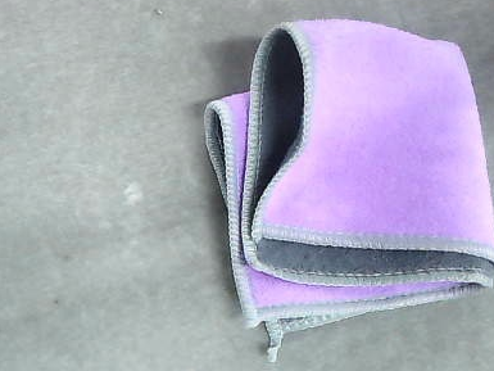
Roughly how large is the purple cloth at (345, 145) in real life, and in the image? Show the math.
Real size ≈ 13.0 cm
Edges: (320, 21), (379, 308)
Apparent size = √((379 − 320)² + (308 − 21)²) = 293 px
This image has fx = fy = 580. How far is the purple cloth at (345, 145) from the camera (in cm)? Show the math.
Depth = focal length × real size / apparent size = 580 × 13.0 / 293 = 25.7 cm
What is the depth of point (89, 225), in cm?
26.8
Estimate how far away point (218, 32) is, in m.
0.30
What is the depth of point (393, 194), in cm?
27.7
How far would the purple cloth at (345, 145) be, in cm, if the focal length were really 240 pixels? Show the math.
Depth = focal length × real size / apparent size = 240 × 13.0 / 293 = 10.6 cm
